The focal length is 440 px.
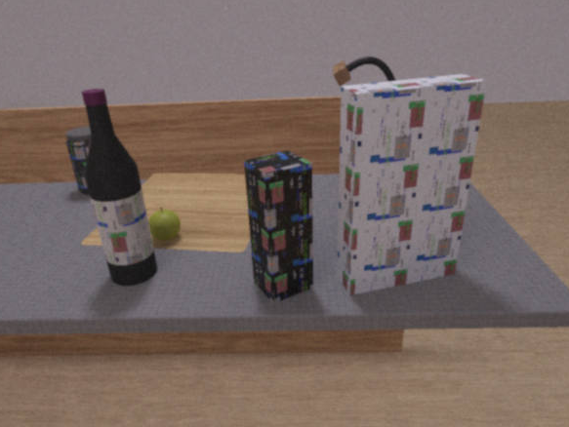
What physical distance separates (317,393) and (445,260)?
3.680 ft

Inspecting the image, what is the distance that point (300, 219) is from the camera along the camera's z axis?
610mm

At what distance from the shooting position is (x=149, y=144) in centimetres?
140.2

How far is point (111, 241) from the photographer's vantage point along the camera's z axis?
0.661 meters

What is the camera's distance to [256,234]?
2.078 feet

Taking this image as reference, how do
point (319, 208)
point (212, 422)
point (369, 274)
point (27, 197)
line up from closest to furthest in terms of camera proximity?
point (369, 274), point (319, 208), point (27, 197), point (212, 422)

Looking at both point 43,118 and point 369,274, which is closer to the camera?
point 369,274

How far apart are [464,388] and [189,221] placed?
1286 mm

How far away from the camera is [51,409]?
62.71 inches

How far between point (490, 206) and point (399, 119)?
456mm

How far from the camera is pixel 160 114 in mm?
1357

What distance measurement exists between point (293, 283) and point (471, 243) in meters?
0.344

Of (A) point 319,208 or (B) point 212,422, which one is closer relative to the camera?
(A) point 319,208

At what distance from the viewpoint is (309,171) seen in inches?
23.07

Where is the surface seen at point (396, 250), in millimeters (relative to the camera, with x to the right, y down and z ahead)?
(163, 53, 644)

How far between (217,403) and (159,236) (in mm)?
1031

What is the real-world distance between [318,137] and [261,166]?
837mm

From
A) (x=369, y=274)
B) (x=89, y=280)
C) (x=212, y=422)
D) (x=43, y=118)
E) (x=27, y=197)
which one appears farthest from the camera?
(x=212, y=422)

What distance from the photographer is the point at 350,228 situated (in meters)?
0.611

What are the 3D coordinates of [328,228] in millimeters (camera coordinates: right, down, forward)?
(84, 29, 842)

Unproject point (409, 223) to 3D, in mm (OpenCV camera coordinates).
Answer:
(178, 15, 628)

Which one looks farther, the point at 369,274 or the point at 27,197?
the point at 27,197

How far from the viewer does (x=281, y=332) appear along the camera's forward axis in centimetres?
175.7
